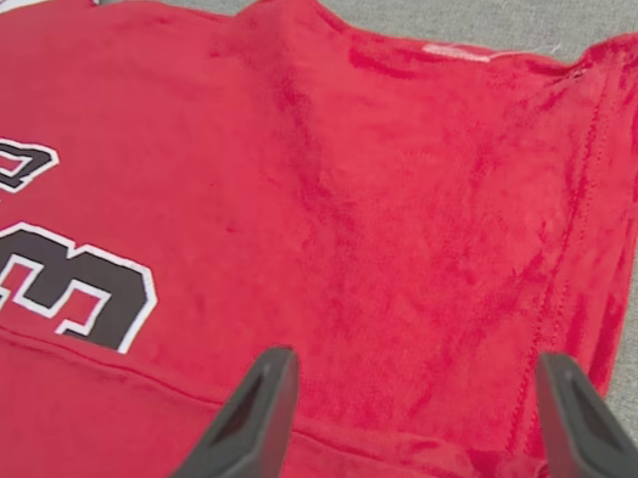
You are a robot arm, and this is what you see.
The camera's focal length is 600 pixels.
Please report the distance between the lens and the spot at pixel 95,3. Reply in plain English.

Depth: 0.326 meters.

Estimate how far from the lens the spot at pixel 178,354 is. Reply in plain English.

0.195 meters or so.

Can you see whether the spot at pixel 431,78 or the spot at pixel 356,391 is farther from the camera? Reply in plain English.

My answer is the spot at pixel 431,78.

Depth estimate for the spot at pixel 449,147, please. Reply in plain English.

It's 0.214 meters away.

From the camera's point of view, which is nearer: the spot at pixel 415,429 or the spot at pixel 161,372? Reply in plain English.

The spot at pixel 415,429 is the nearer one.

